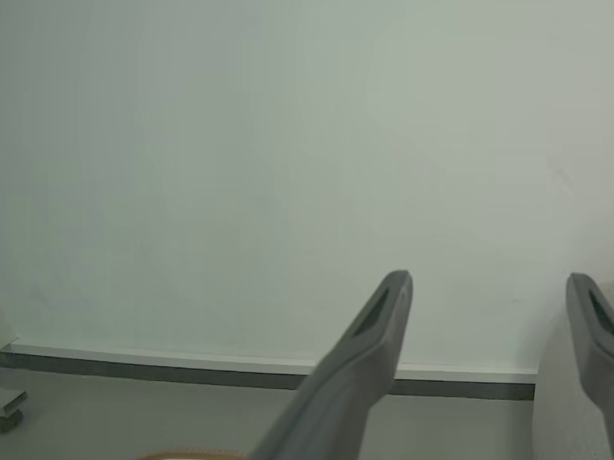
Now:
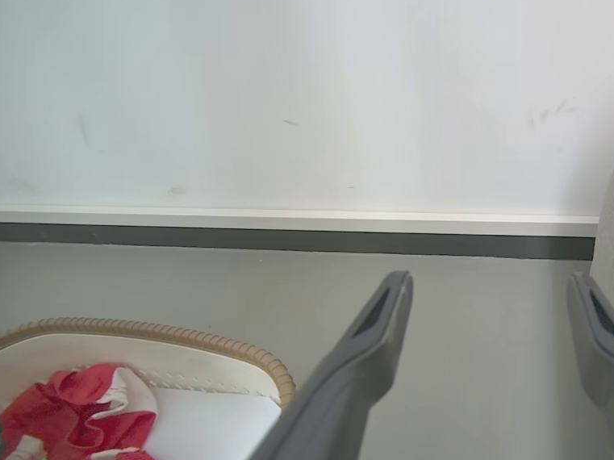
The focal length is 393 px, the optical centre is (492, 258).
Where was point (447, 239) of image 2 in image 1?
[430, 385]
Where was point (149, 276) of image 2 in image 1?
[198, 417]
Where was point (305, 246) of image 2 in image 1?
hidden
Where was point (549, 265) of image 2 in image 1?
[505, 404]
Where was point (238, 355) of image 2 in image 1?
out of view
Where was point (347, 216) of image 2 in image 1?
hidden
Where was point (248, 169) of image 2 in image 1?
[289, 336]
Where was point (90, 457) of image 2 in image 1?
out of view
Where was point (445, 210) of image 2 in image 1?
[430, 364]
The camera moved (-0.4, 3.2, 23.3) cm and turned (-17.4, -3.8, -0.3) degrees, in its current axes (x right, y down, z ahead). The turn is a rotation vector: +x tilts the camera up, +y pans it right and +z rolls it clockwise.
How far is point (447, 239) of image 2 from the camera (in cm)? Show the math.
Match in image 1: (430, 385)
Lens distortion: small
Without the rotation = (430, 385) rotated by (17.4, 3.8, 0.3) degrees = (459, 261)
Disparity in y = 261 - 239 = 22 px
Pixels from centre = 261 - 258 = 3 px
Depth = (focal length * move down - pixels from centre * move ahead) / disparity = (393 * 3.2 - 3 * 23.3) / 22 = (1257.6 - 69.9) / 22 = 1187.7 / 22 = 54.0 cm
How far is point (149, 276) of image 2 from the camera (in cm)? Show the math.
Match in image 1: (198, 417)
Lens distortion: too large to triangulate
Depth ≈ 50.8 cm
